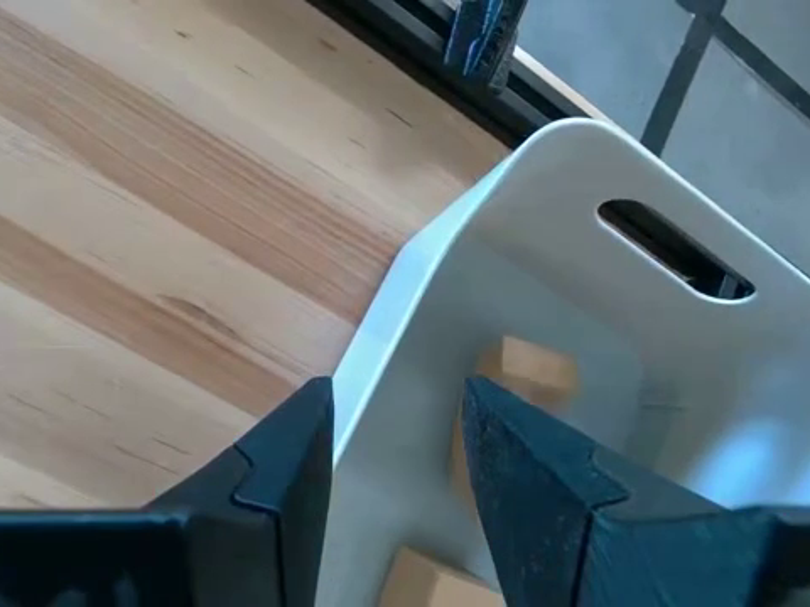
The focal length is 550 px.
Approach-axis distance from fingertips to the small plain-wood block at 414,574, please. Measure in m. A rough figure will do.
0.05
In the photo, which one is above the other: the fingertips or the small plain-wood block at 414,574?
the fingertips
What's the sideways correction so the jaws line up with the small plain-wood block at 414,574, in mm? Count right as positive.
+11
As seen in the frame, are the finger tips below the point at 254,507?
no
